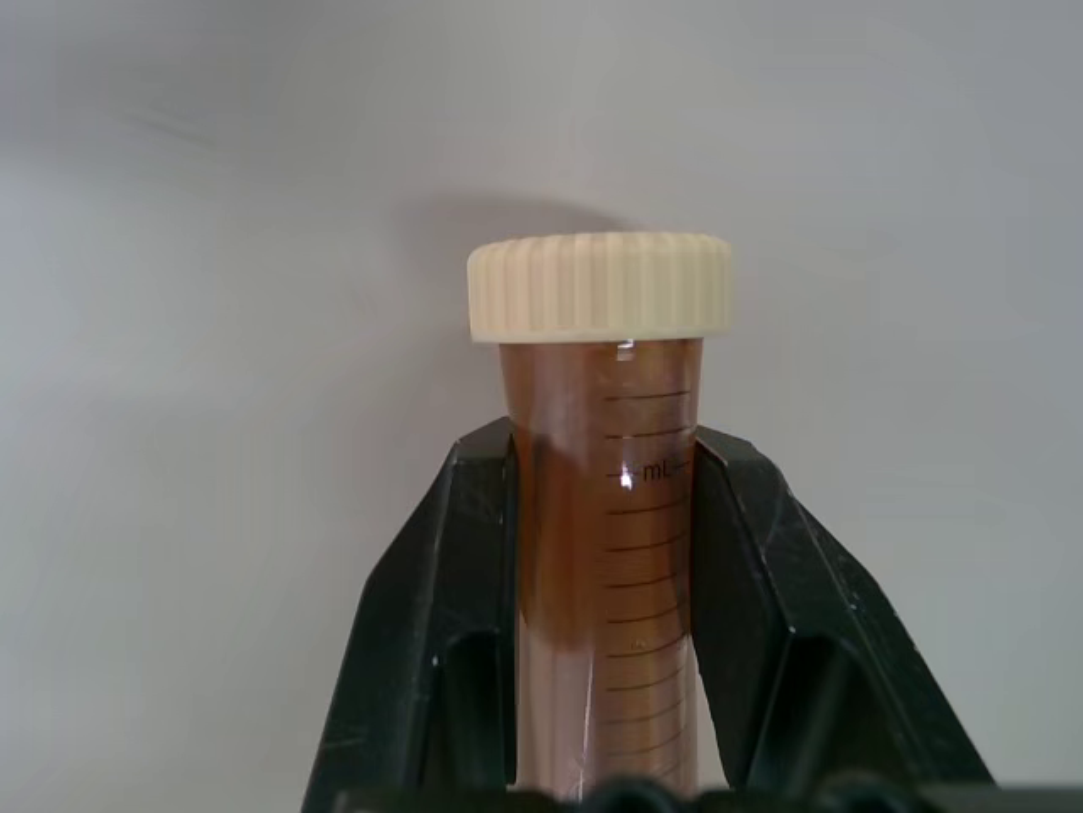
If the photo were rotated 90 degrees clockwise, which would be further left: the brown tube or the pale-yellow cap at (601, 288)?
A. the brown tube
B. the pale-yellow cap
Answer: A.
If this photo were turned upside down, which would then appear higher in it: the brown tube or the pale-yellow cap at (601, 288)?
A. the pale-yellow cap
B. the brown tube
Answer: B.
